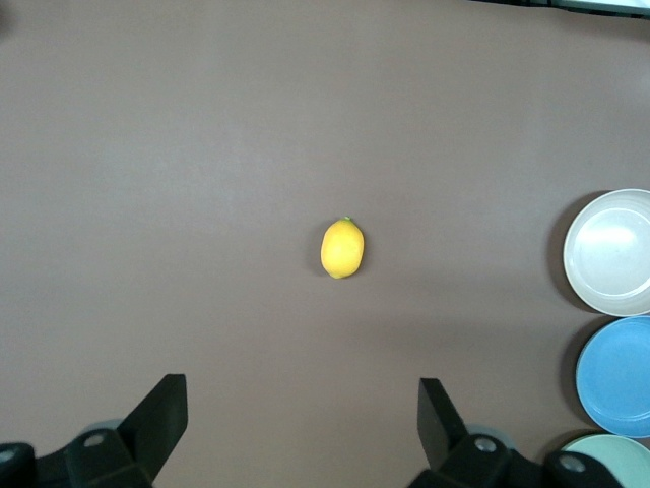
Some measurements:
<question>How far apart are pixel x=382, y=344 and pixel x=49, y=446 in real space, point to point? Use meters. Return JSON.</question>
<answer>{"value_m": 0.580}</answer>
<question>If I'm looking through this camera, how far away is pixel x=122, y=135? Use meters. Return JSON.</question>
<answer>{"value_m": 0.618}</answer>
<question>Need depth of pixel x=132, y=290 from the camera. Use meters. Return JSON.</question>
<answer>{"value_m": 0.634}</answer>
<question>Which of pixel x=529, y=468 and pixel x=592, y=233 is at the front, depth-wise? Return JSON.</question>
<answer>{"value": "pixel x=529, y=468"}</answer>
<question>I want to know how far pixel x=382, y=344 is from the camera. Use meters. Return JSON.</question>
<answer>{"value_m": 0.638}</answer>
